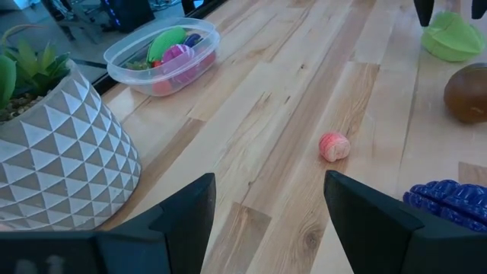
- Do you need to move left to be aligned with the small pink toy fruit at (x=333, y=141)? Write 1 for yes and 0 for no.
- 0
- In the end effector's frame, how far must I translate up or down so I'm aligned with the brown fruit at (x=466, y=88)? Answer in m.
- You'd move 0.023 m up.
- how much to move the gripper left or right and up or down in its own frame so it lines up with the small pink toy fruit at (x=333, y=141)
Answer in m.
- Shift 0.071 m right and 0.025 m down.
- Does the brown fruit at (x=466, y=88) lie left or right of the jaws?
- The answer is right.
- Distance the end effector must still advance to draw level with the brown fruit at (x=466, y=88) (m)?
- Roughly 0.132 m.
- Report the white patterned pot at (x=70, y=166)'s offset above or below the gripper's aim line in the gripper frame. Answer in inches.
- Shift 1.2 in down.
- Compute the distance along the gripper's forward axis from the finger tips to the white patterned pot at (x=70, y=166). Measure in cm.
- 7.8 cm in the pointing direction.
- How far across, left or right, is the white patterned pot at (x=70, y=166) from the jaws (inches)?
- Best guess: 5.9 in left.
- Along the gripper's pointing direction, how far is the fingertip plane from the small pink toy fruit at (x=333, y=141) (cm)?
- About 12.0 cm, forward only.
